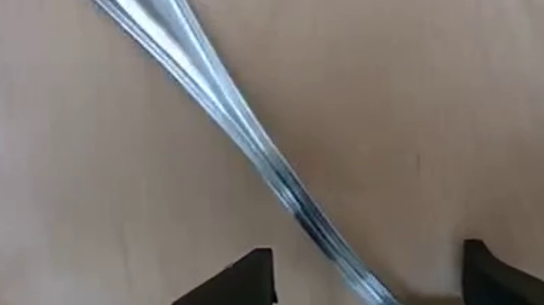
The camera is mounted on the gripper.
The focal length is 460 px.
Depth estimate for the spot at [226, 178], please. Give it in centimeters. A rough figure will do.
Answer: 10cm
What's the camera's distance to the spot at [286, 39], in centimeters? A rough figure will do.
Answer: 9cm
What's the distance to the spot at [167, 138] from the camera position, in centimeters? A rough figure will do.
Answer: 10cm
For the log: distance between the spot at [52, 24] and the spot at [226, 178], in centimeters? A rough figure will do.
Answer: 5cm
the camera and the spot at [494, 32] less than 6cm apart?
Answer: no
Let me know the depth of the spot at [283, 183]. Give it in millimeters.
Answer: 98mm
